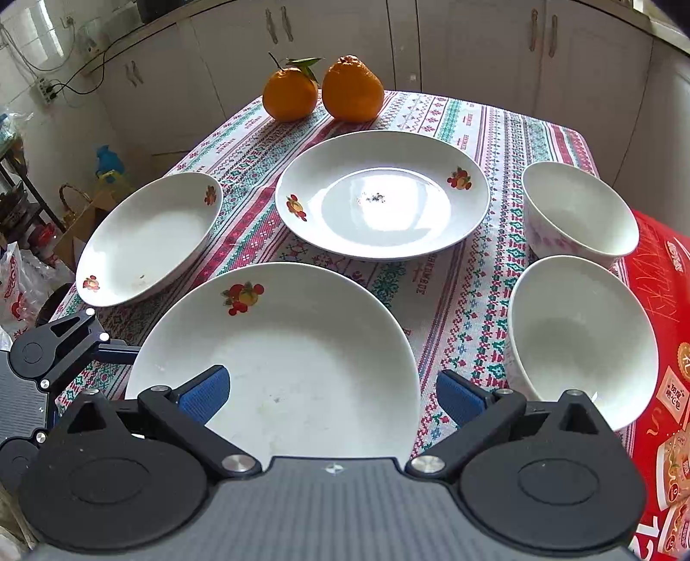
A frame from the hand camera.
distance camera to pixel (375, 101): 13.8 inches
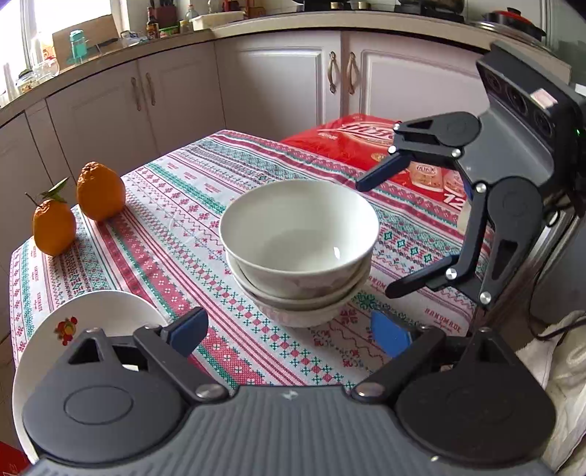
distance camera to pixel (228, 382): 7.6 inches
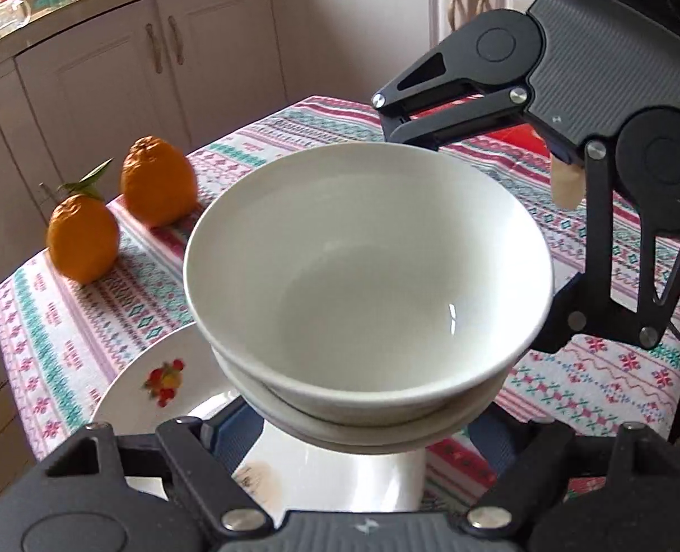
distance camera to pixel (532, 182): 15.9 inches
